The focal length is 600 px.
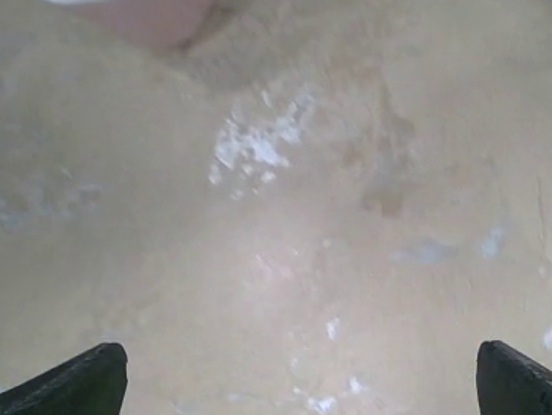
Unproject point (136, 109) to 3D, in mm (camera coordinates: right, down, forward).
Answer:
(-83, -59, 373)

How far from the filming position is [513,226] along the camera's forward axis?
1.100 feet

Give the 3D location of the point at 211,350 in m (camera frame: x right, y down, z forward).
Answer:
(-0.040, 0.089, 0.368)

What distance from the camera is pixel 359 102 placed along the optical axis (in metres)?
0.35

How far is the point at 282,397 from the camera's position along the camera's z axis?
36.0cm

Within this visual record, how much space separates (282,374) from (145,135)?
6.62 inches

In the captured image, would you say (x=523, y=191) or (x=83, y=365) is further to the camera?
(x=523, y=191)

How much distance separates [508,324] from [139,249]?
0.23 m

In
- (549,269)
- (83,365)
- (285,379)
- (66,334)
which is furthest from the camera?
(66,334)

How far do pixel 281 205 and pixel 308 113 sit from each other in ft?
0.18

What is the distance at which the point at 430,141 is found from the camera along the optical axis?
343 millimetres

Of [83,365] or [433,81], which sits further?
[433,81]

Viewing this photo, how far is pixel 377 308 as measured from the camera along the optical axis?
350 millimetres

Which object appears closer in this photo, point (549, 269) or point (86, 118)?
point (549, 269)

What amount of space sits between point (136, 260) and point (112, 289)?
0.081 feet

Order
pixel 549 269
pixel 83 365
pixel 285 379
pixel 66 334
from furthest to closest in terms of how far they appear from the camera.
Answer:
pixel 66 334 → pixel 285 379 → pixel 549 269 → pixel 83 365

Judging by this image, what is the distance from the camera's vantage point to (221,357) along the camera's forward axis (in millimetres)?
367

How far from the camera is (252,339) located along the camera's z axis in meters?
0.36

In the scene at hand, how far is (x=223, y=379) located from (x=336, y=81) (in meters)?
0.19

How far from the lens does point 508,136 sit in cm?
33.6

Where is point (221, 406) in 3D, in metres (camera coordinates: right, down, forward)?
(-0.034, 0.125, 0.367)

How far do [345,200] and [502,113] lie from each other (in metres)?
0.10

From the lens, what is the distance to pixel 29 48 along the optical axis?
38.4 centimetres
